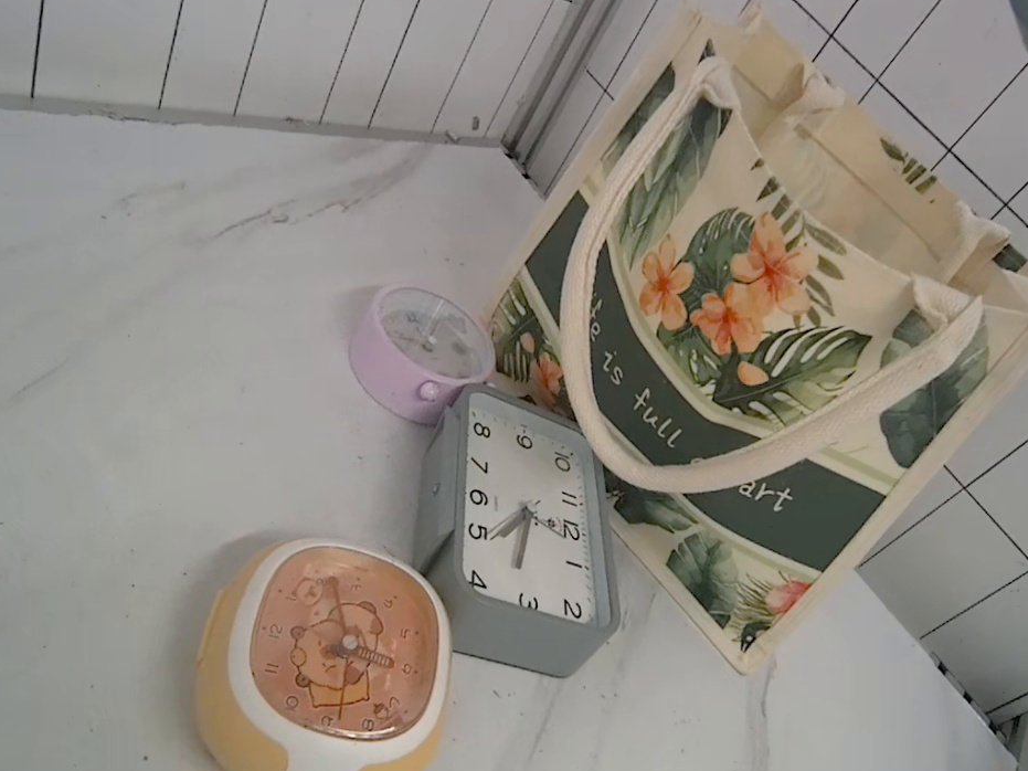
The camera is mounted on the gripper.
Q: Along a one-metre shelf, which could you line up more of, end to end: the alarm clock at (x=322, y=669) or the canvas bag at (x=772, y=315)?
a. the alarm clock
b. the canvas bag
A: a
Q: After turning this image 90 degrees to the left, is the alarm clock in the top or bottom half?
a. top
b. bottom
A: b
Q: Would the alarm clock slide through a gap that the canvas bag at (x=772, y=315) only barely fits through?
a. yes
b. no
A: a
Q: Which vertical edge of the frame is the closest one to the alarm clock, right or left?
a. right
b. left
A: b
